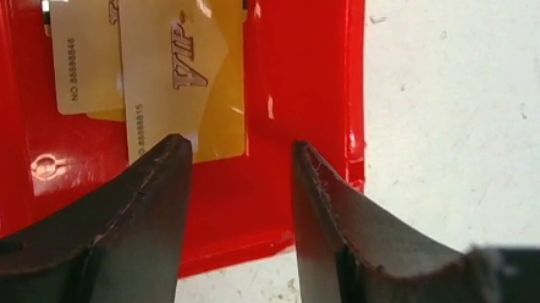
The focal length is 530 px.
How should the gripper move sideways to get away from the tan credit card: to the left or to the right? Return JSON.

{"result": "right"}

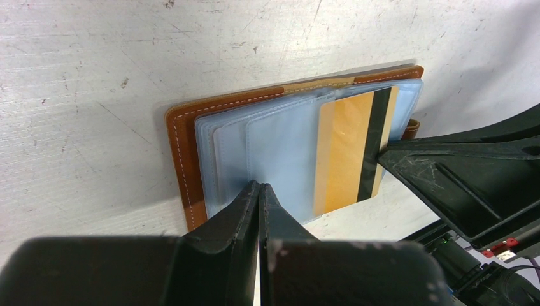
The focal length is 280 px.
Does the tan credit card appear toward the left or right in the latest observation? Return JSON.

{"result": "right"}

